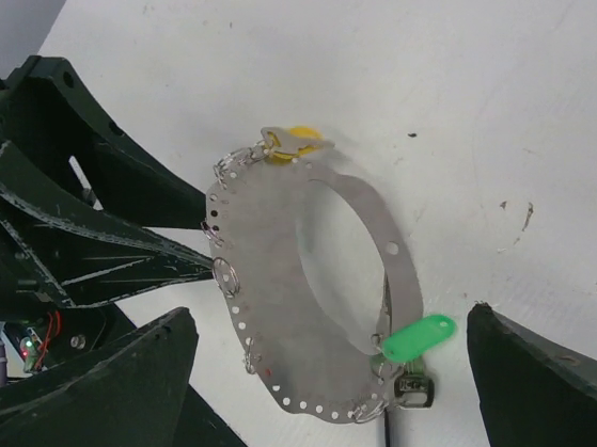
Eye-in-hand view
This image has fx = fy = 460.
If the gripper stays perfectly still, does the green tag located at 419,336 have to move to the right to line up with it? Write 1 for yes and 0 for no.
0
Would the gripper fingertips undershoot the green tag located at 419,336 given a forward move of 3.2 in? Write 1 for yes and 0 for no.
0
